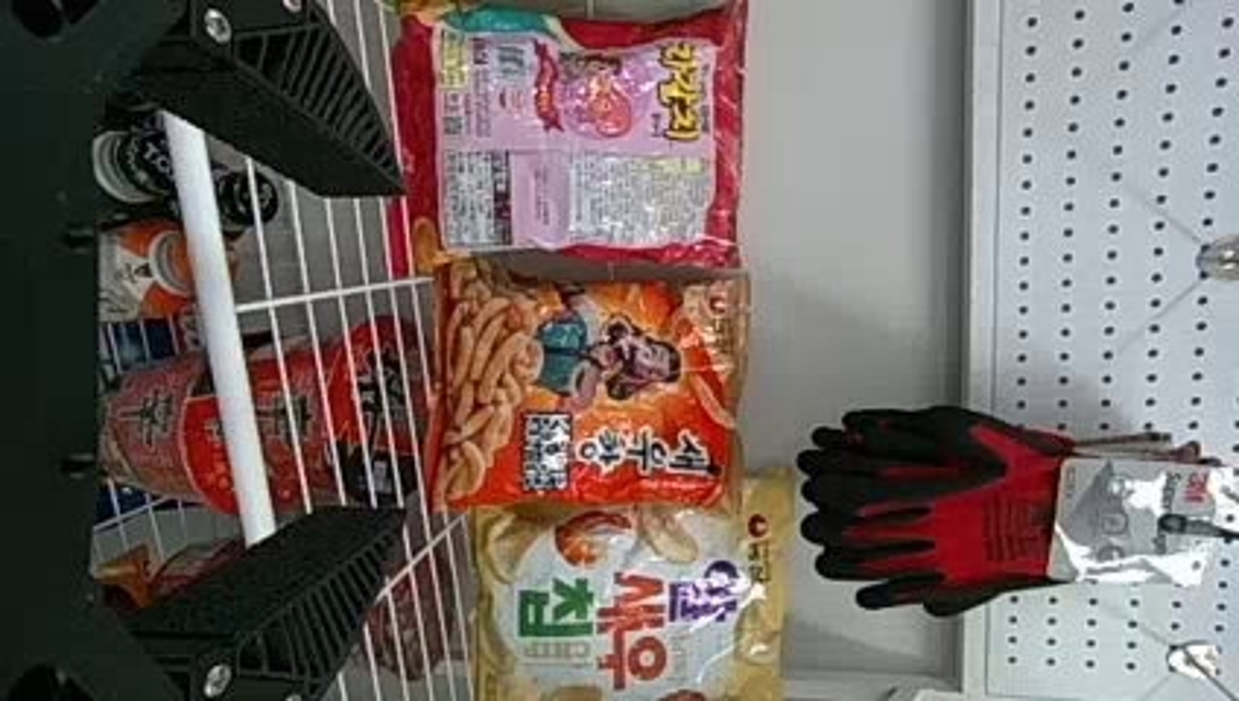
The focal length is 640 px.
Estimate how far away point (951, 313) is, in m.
0.446
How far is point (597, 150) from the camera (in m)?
0.385
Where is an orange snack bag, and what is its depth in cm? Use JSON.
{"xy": [591, 372], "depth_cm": 41.1}
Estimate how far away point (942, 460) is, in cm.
38.0
